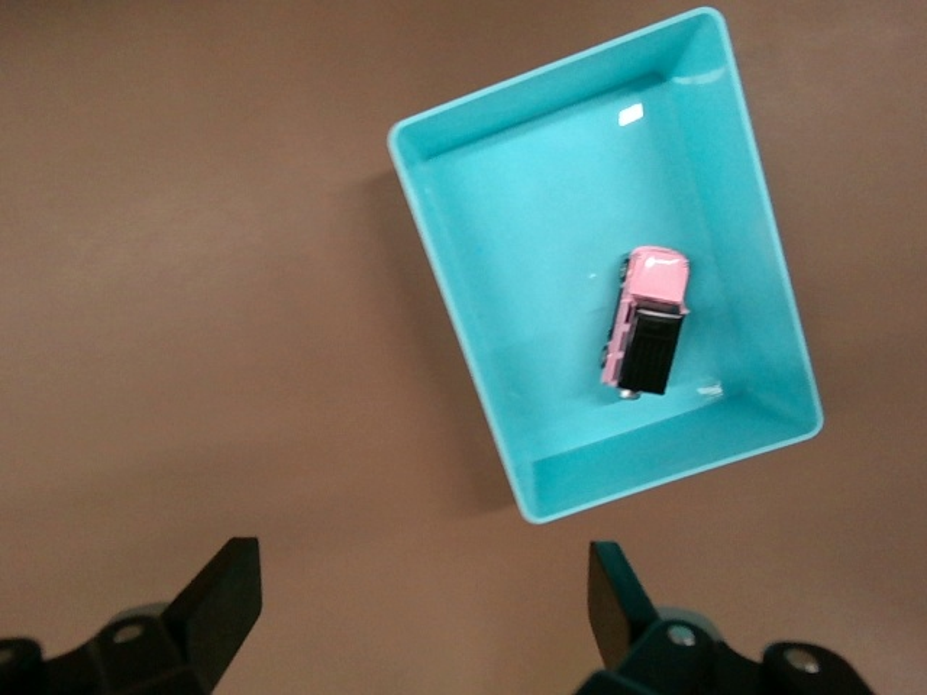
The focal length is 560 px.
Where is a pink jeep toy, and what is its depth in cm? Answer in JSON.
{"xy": [639, 351], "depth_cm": 46.6}
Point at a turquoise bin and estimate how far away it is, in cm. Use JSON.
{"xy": [616, 148], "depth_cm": 48.1}
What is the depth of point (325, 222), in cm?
50.2
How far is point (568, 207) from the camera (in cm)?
49.2
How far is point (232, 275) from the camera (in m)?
0.512
